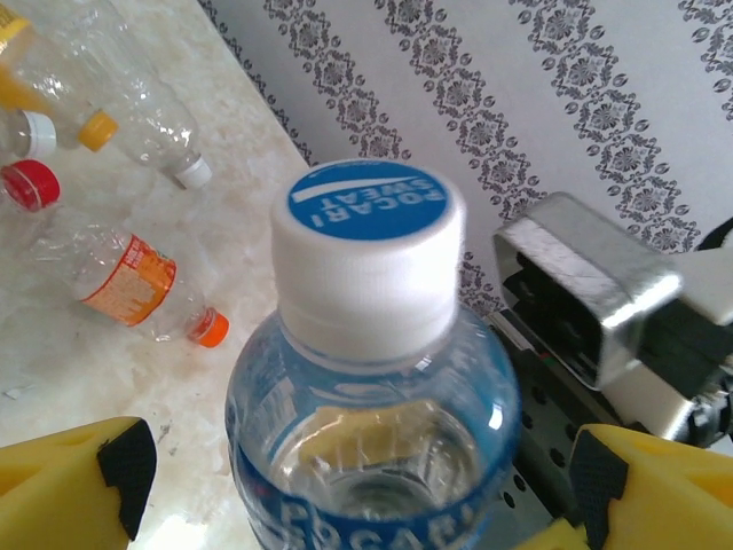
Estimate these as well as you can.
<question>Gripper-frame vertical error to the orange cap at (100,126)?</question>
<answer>Shift 2.6 cm up.</answer>
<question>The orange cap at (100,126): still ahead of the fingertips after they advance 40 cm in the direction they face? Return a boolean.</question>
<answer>False</answer>
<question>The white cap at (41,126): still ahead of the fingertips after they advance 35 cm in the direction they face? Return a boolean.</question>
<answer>False</answer>
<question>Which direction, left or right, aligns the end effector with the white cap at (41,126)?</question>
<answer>Pretty sure it's left.</answer>
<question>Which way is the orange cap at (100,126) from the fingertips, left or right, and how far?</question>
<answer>20.4 cm left.</answer>
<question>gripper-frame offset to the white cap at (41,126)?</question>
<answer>It's 22.1 cm left, 3.2 cm up and 25.0 cm forward.</answer>
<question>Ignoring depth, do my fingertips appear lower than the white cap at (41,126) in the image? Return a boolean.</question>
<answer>True.</answer>
